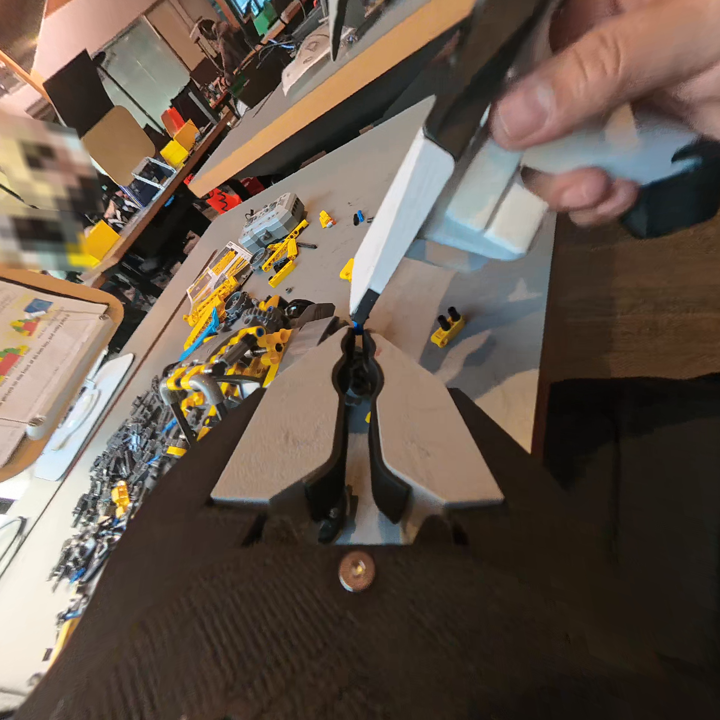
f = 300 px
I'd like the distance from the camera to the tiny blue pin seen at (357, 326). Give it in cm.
About 13.2cm
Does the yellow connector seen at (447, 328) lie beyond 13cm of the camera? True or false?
True
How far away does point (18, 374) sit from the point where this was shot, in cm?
About 41.4cm
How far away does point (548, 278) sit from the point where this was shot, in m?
About 0.176m
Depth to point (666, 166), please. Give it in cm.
About 12.1cm
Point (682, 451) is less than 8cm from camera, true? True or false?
False
